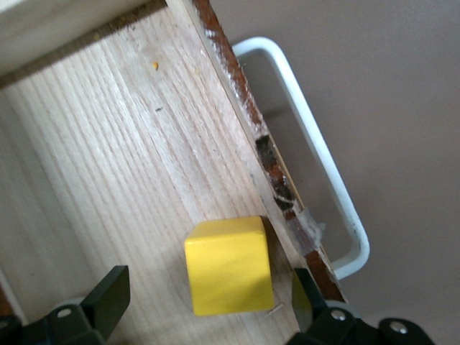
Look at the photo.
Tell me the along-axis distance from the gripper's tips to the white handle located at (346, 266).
0.7 in
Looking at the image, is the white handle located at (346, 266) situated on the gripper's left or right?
Right
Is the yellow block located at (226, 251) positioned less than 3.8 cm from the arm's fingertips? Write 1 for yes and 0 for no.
1
